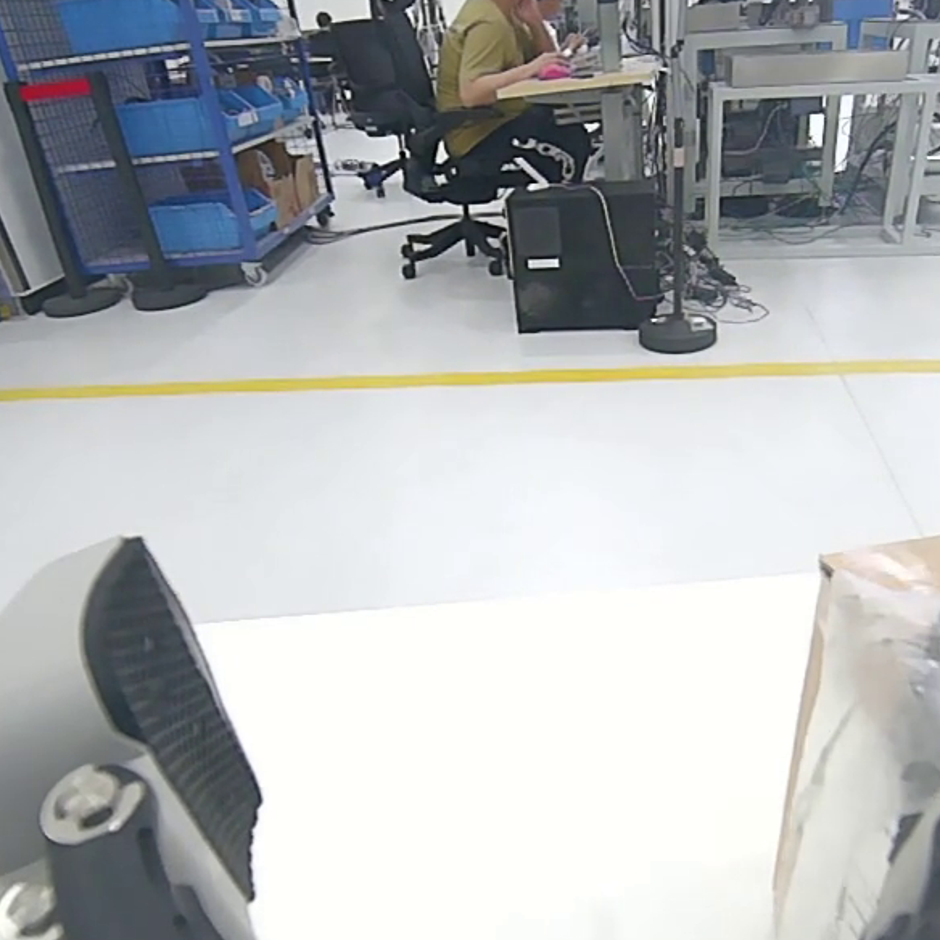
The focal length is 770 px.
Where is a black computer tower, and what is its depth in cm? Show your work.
Pixel: (585, 267)
Opposite edges: (509, 259), (655, 254)
Size in the image = sqrt((655 - 509)^2 + (259 - 254)^2) = 146 px
Physical size: about 48.5 cm
Distance from the camera = focal length * physical size / size in the image = 770 * 48.5 / 146 = 255.8 cm
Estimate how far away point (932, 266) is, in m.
3.014
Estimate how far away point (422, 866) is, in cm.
34.0
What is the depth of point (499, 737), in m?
0.398
